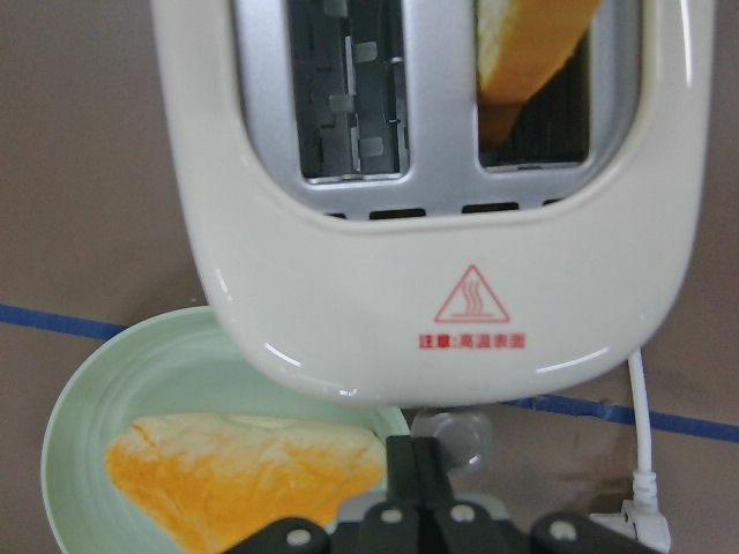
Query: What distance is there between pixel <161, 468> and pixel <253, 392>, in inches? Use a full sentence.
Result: The distance of pixel <161, 468> from pixel <253, 392> is about 2.3 inches.
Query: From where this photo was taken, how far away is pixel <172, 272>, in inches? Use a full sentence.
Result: The distance from the camera to pixel <172, 272> is 11.2 inches.
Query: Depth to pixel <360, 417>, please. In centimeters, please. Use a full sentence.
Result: Pixel <360, 417> is at a depth of 28.8 centimeters.
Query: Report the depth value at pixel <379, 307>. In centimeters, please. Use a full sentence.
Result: From the viewpoint of this photo, pixel <379, 307> is 12.6 centimeters away.
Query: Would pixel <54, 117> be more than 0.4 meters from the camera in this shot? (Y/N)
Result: N
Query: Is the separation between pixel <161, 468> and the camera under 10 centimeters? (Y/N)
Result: N
